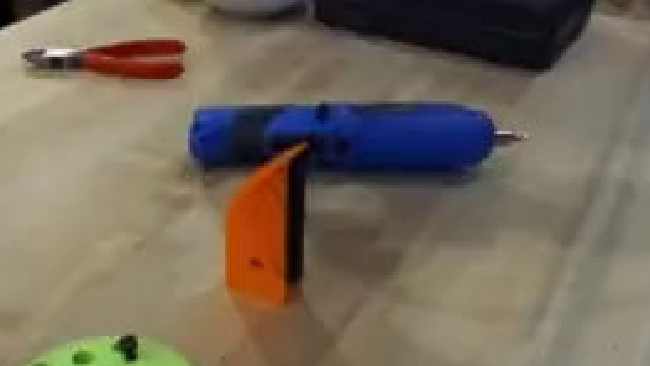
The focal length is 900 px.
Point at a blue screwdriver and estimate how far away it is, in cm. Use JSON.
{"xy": [391, 137], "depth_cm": 59.0}
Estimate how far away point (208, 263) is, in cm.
51.8
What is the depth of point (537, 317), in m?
0.49
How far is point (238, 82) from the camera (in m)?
0.73
